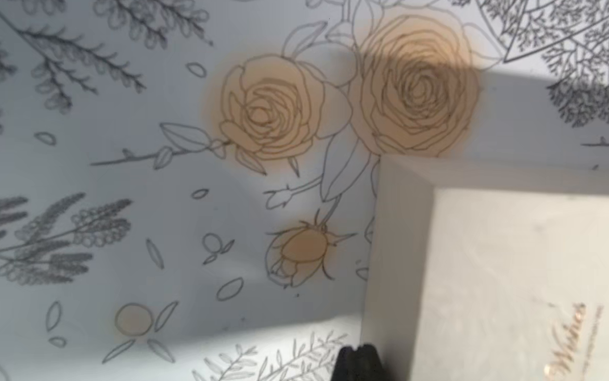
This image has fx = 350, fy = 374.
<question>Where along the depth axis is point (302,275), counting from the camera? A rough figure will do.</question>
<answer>Somewhere near 11 centimeters.</answer>
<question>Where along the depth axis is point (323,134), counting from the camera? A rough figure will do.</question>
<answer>Somewhere near 10 centimeters.</answer>
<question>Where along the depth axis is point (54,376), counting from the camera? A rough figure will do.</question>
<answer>Somewhere near 11 centimeters.</answer>
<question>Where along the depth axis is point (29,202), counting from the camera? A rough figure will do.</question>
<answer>Somewhere near 10 centimeters.</answer>
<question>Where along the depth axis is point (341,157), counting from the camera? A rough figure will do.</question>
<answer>Somewhere near 10 centimeters.</answer>
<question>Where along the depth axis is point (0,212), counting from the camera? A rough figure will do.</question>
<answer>Somewhere near 10 centimeters.</answer>
